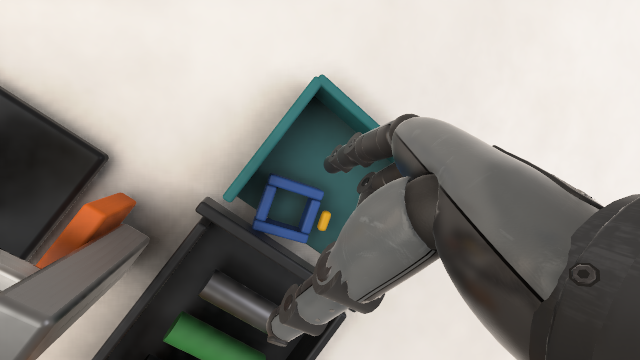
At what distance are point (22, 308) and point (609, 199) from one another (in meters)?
0.648

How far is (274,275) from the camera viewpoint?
0.297 meters

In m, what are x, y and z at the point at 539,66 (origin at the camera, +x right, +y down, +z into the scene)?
(0.287, -0.148, 0.349)

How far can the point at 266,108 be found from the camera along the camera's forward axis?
28.1 cm

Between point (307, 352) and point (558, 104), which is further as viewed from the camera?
point (558, 104)

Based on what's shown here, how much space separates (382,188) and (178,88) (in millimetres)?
249

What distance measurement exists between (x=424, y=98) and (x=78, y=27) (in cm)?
35.1

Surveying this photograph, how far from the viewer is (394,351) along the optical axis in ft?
1.164

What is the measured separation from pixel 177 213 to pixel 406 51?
12.11 inches

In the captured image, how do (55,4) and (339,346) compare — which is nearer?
(55,4)

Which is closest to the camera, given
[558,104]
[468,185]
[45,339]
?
[468,185]

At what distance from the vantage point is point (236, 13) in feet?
0.866

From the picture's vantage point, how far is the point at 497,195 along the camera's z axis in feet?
0.208

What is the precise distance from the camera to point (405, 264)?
86mm

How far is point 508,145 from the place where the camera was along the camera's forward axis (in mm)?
354

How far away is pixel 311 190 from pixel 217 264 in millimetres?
126

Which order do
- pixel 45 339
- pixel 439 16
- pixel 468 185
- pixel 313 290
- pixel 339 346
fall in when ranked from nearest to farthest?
pixel 468 185, pixel 313 290, pixel 45 339, pixel 439 16, pixel 339 346

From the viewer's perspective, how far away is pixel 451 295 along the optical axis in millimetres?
364

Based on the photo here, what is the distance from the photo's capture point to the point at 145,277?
0.276 metres

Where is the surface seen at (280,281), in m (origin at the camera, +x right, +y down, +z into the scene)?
(-0.044, 0.114, 0.300)

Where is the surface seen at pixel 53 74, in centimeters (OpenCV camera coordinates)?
(-23.7, -9.4, 23.8)

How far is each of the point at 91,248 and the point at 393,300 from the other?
12.55 inches

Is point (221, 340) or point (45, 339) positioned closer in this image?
point (45, 339)
